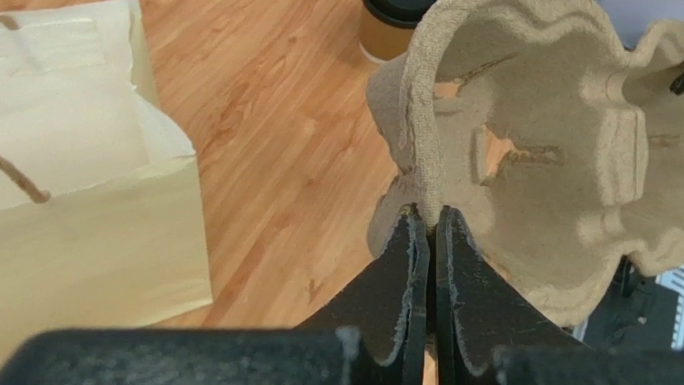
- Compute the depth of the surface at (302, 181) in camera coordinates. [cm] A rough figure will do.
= 62
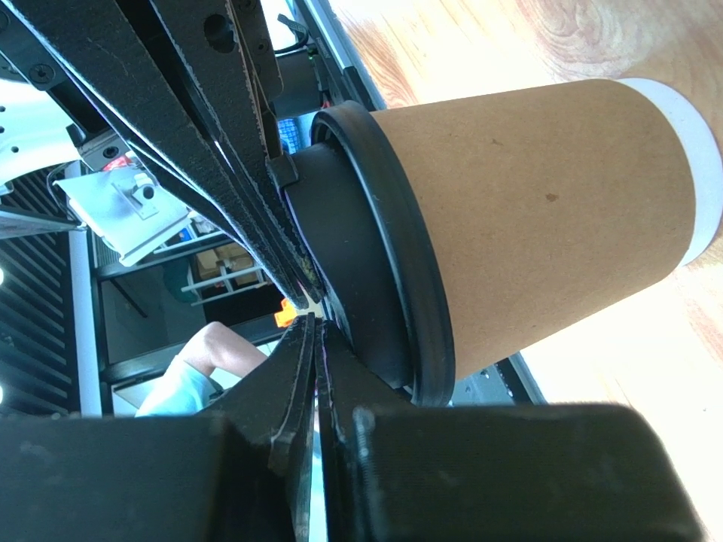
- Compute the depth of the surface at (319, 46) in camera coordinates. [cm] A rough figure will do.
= 48
